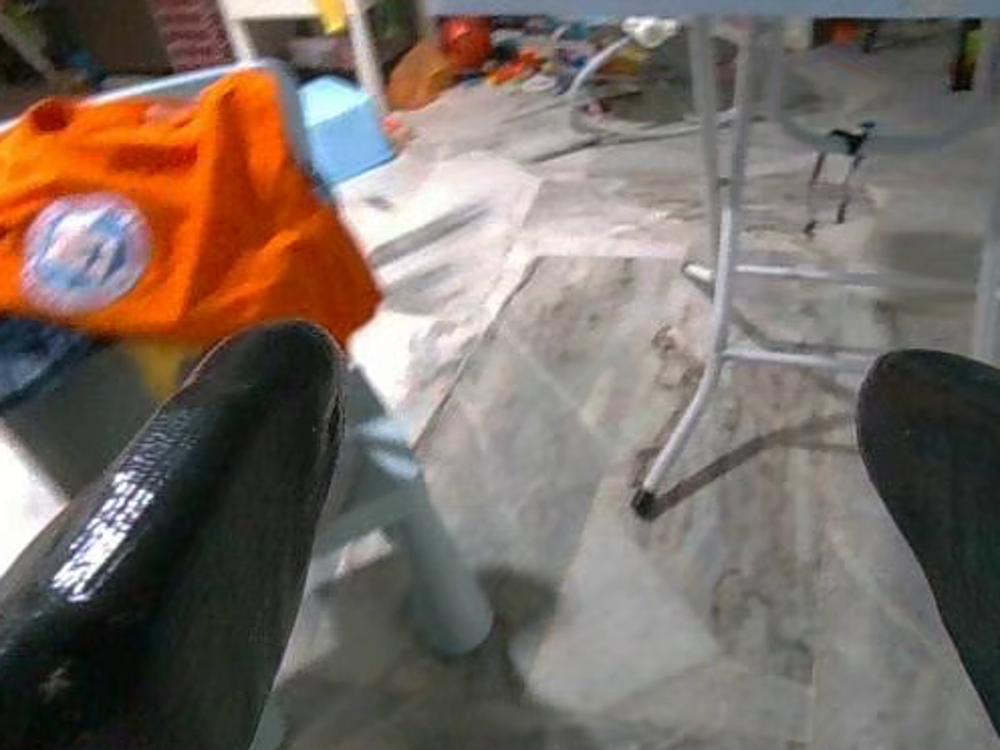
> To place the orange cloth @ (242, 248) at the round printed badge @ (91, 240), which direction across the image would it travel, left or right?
left
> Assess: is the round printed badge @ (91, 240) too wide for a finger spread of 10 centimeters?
Nope.
